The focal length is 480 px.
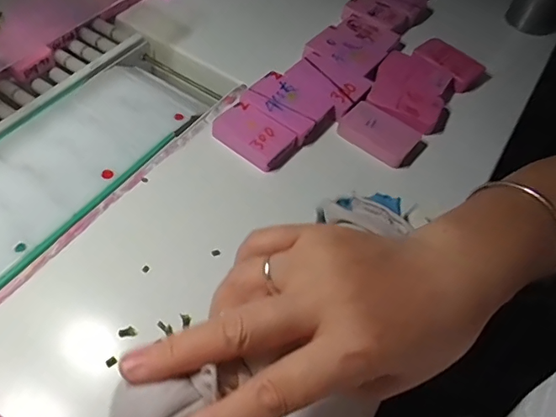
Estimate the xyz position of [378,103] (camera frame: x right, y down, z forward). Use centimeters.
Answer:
(10.2, -10.9, 50.2)

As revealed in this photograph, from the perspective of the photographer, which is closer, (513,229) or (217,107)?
(513,229)

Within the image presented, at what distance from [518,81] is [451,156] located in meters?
0.137

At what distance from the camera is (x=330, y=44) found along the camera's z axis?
1.783ft

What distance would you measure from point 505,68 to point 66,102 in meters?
0.571

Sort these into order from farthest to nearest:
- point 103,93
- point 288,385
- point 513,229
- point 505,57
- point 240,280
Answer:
point 505,57, point 103,93, point 513,229, point 240,280, point 288,385

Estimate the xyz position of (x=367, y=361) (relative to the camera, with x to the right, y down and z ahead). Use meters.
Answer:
(0.035, 0.061, 0.205)

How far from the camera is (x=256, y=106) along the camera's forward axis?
46.8cm

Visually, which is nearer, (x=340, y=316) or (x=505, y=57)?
(x=340, y=316)

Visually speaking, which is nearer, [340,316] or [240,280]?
[340,316]

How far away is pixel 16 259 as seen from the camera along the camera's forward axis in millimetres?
352

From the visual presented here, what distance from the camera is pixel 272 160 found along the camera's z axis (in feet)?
1.452

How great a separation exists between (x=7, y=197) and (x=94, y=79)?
0.164 metres

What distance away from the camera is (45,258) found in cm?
36.5

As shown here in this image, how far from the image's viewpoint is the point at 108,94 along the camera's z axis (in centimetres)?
46.1

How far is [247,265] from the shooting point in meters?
0.240

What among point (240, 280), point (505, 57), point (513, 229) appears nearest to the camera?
point (240, 280)

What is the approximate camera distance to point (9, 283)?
346mm

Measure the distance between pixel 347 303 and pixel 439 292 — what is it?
0.157 ft

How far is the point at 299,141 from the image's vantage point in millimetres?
466

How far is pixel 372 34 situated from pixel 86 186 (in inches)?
14.70

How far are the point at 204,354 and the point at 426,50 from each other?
47.3 cm

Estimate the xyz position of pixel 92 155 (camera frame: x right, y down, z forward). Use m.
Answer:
(-0.167, -0.047, 0.416)
